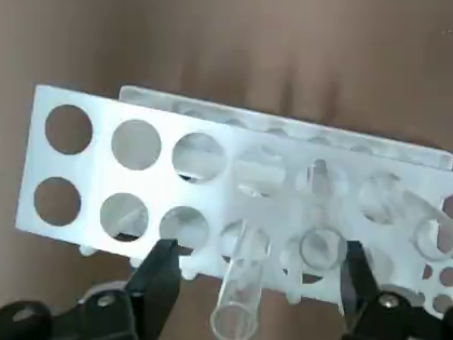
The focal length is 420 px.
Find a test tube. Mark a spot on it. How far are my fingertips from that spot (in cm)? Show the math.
Where the fingertips would meet: pixel (261, 257), depth ≈ 15.6 cm
Test tube: pixel (234, 315), depth ≈ 14.4 cm
Forward = object depth - fingertip depth = 14.4 - 15.6 = -1.2 cm
Right of the fingertips ≈ -0.9 cm
Down from the fingertips ≈ 1.6 cm
Distance = √(forward² + right² + down²) = √((-1.2)² + (-0.9)² + 1.6²) = 2.2 cm
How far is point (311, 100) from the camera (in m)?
0.28
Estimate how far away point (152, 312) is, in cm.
11.9
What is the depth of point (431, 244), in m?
0.18
